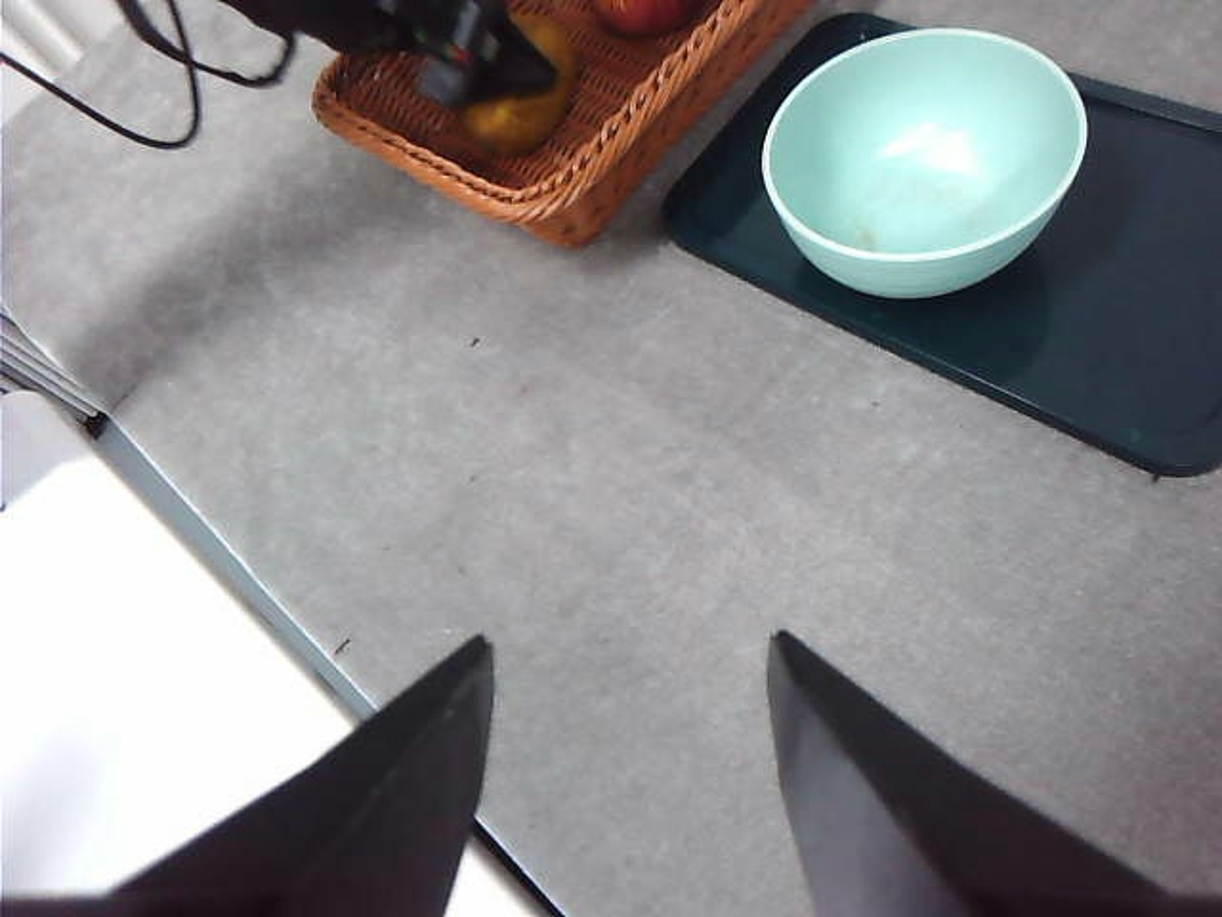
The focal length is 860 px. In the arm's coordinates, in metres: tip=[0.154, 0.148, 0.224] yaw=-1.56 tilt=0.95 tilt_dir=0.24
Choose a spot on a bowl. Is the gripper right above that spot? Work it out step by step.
Bowl: at (927, 161)
Going straight down, the gripper lands at: (811, 845)
Gap right in the image ≈ 0.085 m
Gap up in the image ≈ 0.281 m
Image right, in the arm's axes = (cos(yaw), sin(yaw)) = (cos(-1.56), sin(-1.56)) = (0.011, -1.000)
Image up, in the arm's axes = (-sin(yaw), cos(yaw)) = (1.000, 0.011)
Move = gap right × image right + gap up × image up = 0.085 × (0.011, -1.000) + 0.281 × (1.000, 0.011) = (0.282, -0.082) m
Goal = tip + move = (0.154, 0.148) + (0.282, -0.082) = (0.436, 0.066) m
Distance to move = √(0.282² + (-0.082)²) = 0.294 m
Lined up (within 0.02 m)? 0.294 ≥ 0.02, so no
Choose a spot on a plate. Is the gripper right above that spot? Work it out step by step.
Plate: at (1127, 344)
Going straight down, the gripper lands at: (811, 845)
Gap right in the image ≈ 0.142 m
Gap up in the image ≈ 0.173 m
Image right, in the arm's axes = (cos(yaw), sin(yaw)) = (cos(-1.56), sin(-1.56)) = (0.011, -1.000)
Image up, in the arm's axes = (-sin(yaw), cos(yaw)) = (1.000, 0.011)
Move = gap right × image right + gap up × image up = 0.142 × (0.011, -1.000) + 0.173 × (1.000, 0.011) = (0.175, -0.140) m
Goal = tip + move = (0.154, 0.148) + (0.175, -0.140) = (0.329, 0.008) m
Distance to move = √(0.175² + (-0.140)²) = 0.224 m
Lined up (within 0.02 m)? 0.224 ≥ 0.02, so no
